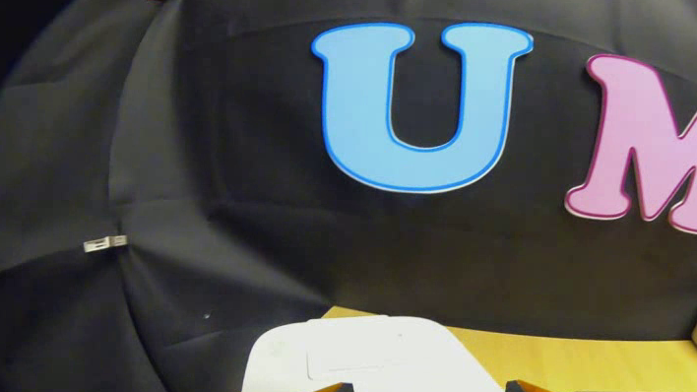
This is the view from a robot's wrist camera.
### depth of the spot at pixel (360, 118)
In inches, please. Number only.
18.6

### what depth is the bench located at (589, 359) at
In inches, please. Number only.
16.0

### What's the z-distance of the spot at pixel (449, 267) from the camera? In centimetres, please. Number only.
52.0

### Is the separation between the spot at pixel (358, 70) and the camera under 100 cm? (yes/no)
yes

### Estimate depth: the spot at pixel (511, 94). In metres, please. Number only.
0.388

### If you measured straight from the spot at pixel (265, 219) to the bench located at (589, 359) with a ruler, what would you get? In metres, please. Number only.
0.736

